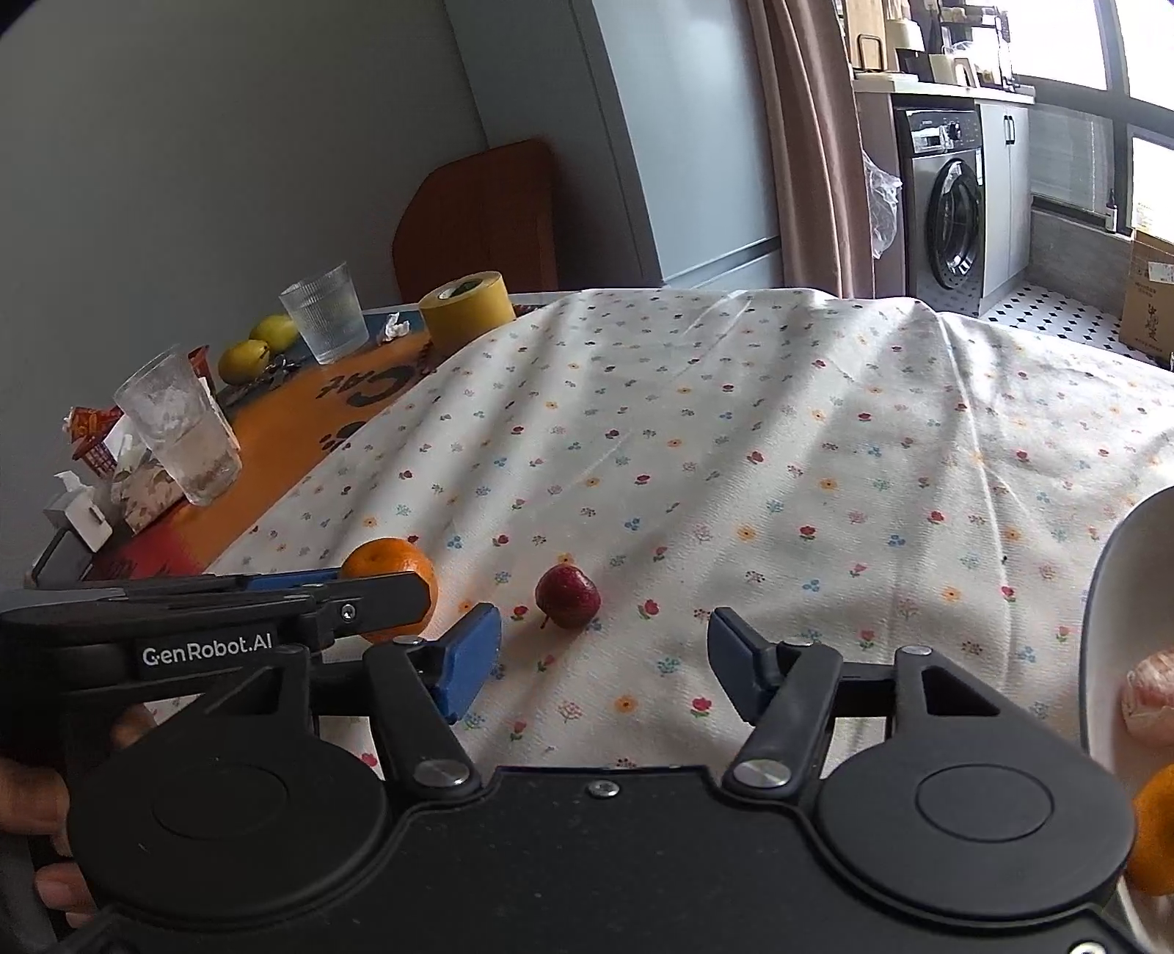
estimated width of the small red fruit at column 566, row 596 = 25 millimeters
the small red fruit at column 566, row 596 depth estimate = 199 millimeters
